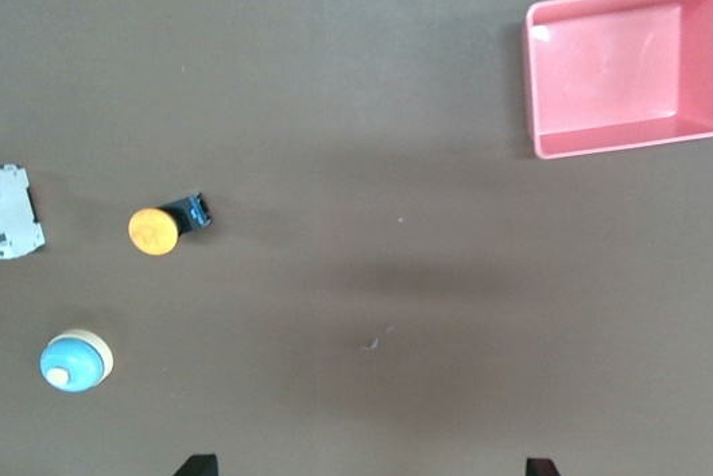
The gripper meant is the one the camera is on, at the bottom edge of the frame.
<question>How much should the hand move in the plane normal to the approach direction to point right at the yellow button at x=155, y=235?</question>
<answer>Aligning the claw with the yellow button at x=155, y=235 in the end effector's frame takes 19.6cm to the left and 6.7cm up.</answer>
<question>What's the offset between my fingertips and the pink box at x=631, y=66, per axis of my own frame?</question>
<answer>Looks like 19.9cm to the right, 20.7cm up and 29.7cm forward.</answer>
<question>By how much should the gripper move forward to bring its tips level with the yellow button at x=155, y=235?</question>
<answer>Roughly 27.1cm ahead of the tips.</answer>
